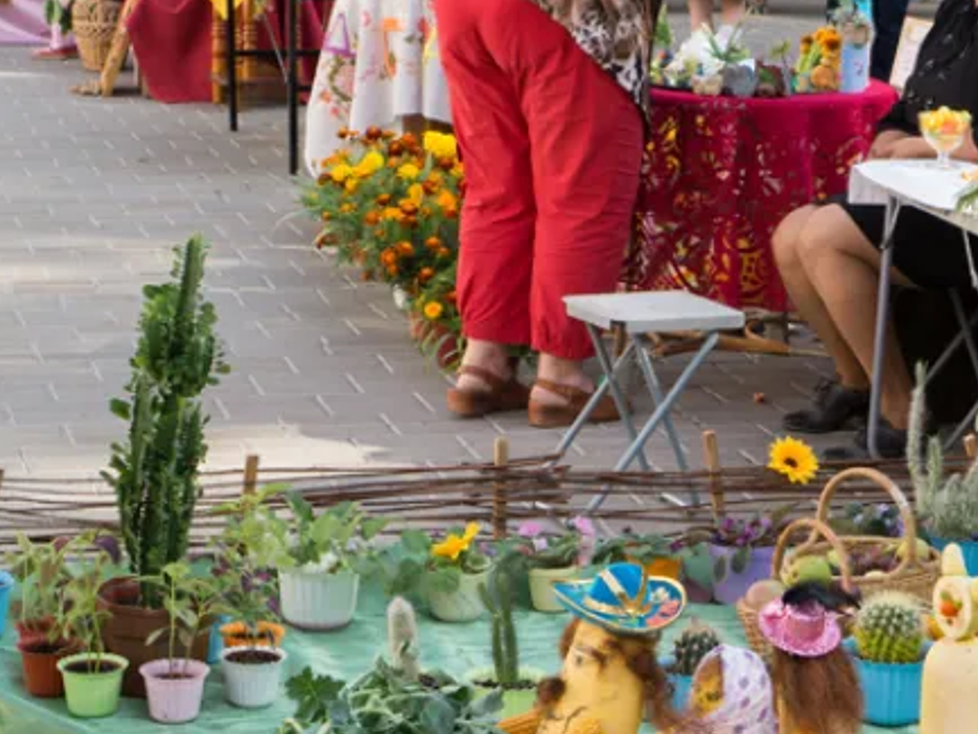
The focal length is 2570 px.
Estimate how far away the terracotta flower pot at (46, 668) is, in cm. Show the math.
Opposite edges: (43, 637), (43, 699)
Physical size: about 10.5 cm
Size in the image = 699 - 637 = 62 px
Depth = focal length * physical size / size in the image = 2570 * 10.5 / 62 = 435.2 cm
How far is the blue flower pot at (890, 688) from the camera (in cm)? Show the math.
Opposite edges: (848, 640), (915, 724)
Physical size: about 18.2 cm
Size in the image = sqrt((915 - 848)^2 + (724 - 640)^2) = 107 px
Depth = focal length * physical size / size in the image = 2570 * 18.2 / 107 = 437.1 cm
